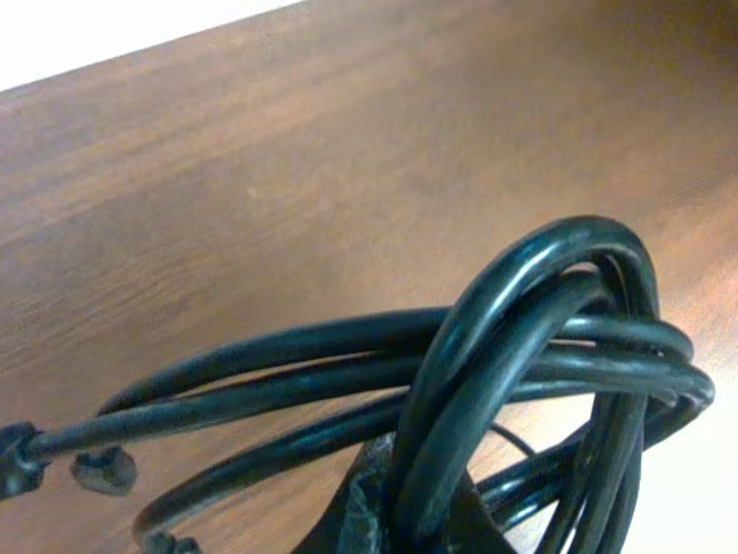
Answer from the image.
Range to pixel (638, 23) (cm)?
59.9 cm
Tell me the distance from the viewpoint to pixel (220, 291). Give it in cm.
41.6 cm
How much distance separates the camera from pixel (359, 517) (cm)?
6.2 cm
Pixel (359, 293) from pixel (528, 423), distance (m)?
0.175 m
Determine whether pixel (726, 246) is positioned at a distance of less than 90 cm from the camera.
yes
